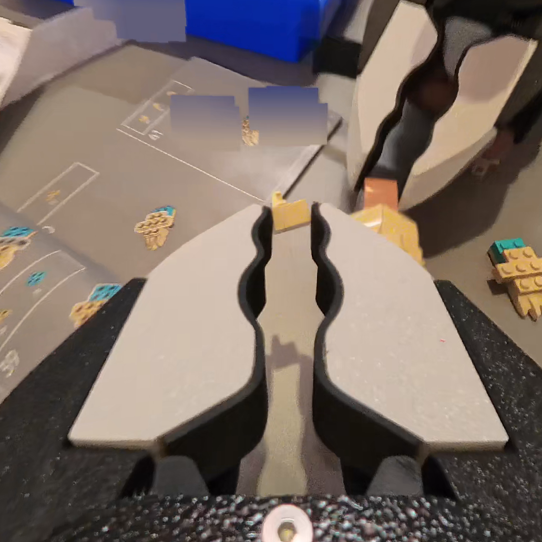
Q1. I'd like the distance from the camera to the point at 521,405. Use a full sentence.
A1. The z-distance from the camera to the point at 521,405 is 6.8 cm.

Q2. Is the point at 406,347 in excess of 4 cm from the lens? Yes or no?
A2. yes

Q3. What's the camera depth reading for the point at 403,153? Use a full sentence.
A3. Relative to the camera, the point at 403,153 sits at a depth of 27.5 cm.

